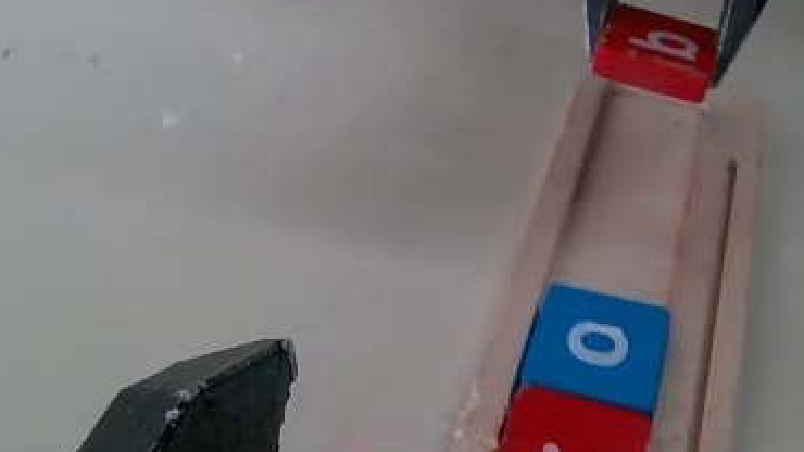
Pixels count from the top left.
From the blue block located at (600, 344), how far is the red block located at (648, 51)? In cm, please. 9.0
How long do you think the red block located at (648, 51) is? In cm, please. 3.2
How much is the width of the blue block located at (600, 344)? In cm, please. 3.1
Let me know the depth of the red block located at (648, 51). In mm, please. 233
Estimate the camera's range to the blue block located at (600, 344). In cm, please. 19.5
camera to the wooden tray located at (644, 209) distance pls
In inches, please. 9.1
